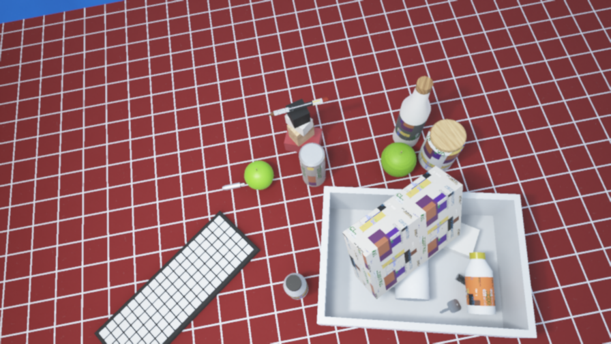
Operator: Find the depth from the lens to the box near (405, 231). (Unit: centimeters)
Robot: About 71.2 centimeters.
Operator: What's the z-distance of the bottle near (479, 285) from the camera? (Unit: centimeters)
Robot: About 82.0 centimeters.
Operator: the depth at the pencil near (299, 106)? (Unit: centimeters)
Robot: About 86.1 centimeters.
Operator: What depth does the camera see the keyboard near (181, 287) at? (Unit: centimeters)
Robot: About 91.1 centimeters.
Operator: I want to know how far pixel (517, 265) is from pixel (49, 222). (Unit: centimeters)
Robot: About 101.1 centimeters.
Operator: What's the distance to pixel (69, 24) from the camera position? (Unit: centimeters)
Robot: About 120.2 centimeters.
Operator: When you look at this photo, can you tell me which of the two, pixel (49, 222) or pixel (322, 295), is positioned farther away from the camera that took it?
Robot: Pixel (49, 222).
